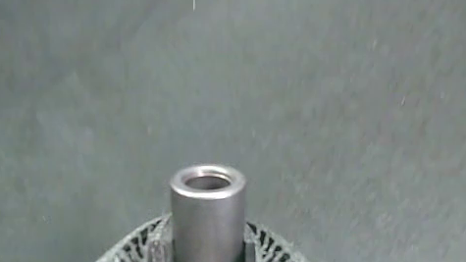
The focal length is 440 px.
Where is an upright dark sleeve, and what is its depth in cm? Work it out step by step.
Pixel: (207, 210)
Edges: (175, 239), (243, 239)
Apparent size = 243 - 175 = 68 px
Actual size ≈ 1.8 cm
Distance = focal length * actual size / apparent size = 440 * 1.8 / 68 = 11.6 cm
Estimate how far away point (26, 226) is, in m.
0.201
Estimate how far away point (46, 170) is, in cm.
21.0
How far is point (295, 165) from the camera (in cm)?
21.6
